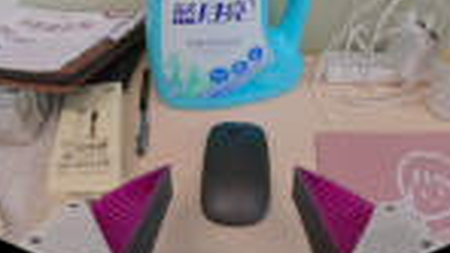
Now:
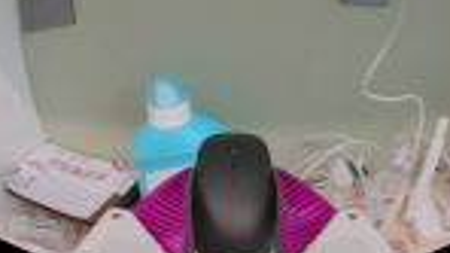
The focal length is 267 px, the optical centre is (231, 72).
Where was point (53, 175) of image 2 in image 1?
[22, 36]
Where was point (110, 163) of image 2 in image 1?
[101, 12]
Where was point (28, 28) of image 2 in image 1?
out of view
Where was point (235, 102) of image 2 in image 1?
out of view
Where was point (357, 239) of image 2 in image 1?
on the gripper
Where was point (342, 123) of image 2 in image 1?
out of view
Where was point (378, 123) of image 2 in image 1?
out of view
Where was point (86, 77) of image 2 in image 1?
out of view
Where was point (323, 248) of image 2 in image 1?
on the gripper
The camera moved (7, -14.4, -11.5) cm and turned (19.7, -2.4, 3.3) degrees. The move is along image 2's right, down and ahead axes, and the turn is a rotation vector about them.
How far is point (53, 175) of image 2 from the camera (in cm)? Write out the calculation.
In image 1: (22, 36)
Lens distortion: too large to triangulate
Depth ≈ 43.4 cm
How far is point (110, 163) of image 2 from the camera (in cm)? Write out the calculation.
In image 1: (101, 12)
Lens distortion: too large to triangulate
Depth ≈ 51.0 cm
